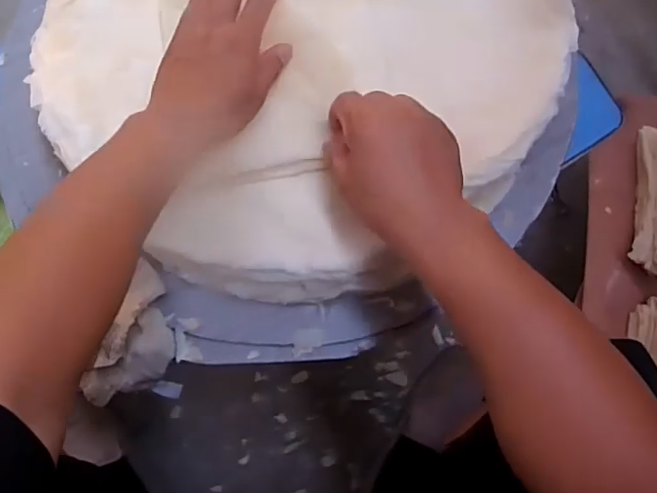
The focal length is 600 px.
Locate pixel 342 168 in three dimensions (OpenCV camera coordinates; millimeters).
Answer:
(10, -55, 424)

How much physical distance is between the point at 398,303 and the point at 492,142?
158 millimetres

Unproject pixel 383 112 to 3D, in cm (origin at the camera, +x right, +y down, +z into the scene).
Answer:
(4.0, -9.3, 41.5)

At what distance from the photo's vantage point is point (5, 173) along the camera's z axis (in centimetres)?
54.3

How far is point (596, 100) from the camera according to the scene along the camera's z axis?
1.864 ft

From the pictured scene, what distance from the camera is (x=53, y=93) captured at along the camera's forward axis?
474 millimetres

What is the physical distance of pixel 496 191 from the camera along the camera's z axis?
19.70 inches

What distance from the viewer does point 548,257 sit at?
0.881m

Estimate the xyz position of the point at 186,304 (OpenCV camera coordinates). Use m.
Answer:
(-0.120, 0.053, 0.510)

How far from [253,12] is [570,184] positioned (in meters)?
0.670

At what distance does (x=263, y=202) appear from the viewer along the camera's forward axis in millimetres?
469

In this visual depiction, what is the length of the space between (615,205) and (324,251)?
17.57 inches

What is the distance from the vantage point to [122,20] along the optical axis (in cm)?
50.9

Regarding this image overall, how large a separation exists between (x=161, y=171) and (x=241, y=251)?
0.319 ft

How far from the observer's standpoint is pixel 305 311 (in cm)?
51.0

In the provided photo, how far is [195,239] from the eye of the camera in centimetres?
47.0

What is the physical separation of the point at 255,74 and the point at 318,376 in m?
0.506
